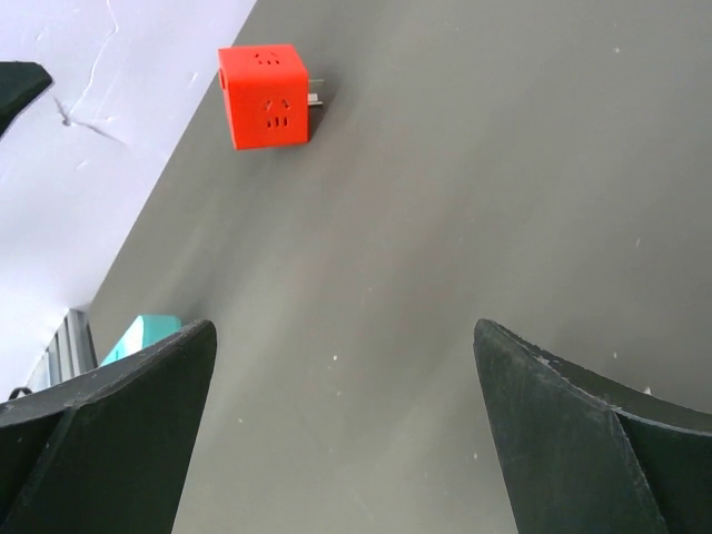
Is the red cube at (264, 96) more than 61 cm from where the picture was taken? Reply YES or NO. NO
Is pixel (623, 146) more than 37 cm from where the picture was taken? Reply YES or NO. NO
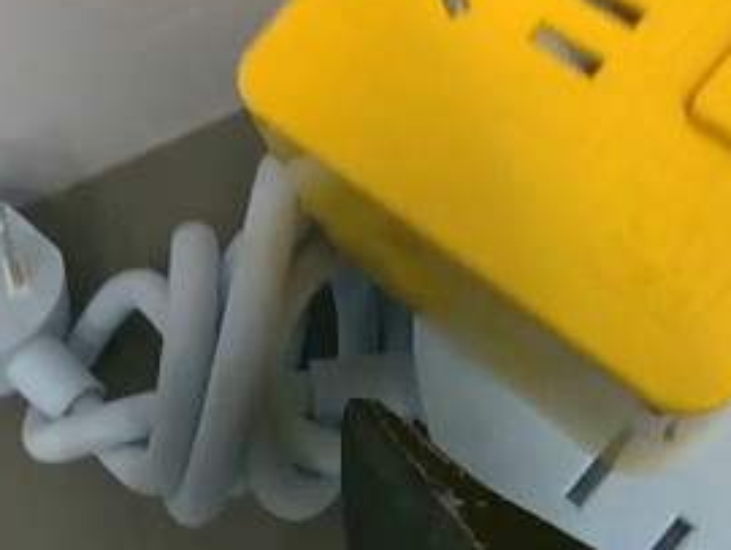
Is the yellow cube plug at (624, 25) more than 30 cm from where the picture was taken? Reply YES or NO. NO
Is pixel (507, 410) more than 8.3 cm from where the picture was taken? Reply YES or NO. YES
